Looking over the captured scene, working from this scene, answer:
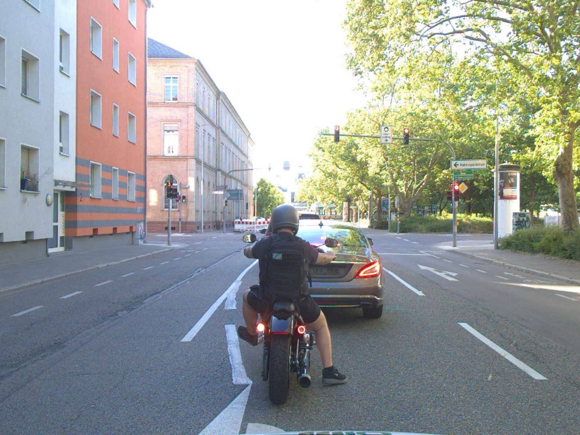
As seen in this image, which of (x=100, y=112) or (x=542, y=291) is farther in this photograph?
(x=100, y=112)

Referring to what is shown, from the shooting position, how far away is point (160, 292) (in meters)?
12.3

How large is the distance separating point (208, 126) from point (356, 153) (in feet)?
68.4

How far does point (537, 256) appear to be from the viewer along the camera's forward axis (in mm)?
20895

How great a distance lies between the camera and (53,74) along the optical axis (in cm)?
1992

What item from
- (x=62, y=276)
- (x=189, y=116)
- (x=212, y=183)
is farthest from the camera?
(x=212, y=183)

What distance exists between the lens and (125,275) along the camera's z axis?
51.2ft

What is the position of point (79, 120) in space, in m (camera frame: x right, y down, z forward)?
(-7.88, -3.45, 22.26)

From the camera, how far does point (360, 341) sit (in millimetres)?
7232

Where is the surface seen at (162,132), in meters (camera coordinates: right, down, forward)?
(-10.44, -6.65, 48.57)

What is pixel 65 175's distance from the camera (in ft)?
69.7

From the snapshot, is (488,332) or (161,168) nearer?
(488,332)

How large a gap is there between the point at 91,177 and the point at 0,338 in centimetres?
1772

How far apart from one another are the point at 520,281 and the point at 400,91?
11281mm

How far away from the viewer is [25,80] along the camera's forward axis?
61.9 ft

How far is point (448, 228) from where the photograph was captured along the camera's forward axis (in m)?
51.6

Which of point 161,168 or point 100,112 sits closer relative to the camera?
point 100,112

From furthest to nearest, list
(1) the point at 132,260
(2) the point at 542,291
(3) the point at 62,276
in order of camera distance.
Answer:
(1) the point at 132,260 → (3) the point at 62,276 → (2) the point at 542,291

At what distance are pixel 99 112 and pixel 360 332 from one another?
2001cm

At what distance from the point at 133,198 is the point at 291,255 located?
85.7 feet

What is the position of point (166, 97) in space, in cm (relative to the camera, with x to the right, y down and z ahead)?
(-1019, -947, 4879)

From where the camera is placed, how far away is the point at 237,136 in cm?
7670

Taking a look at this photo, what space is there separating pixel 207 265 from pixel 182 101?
32.3m
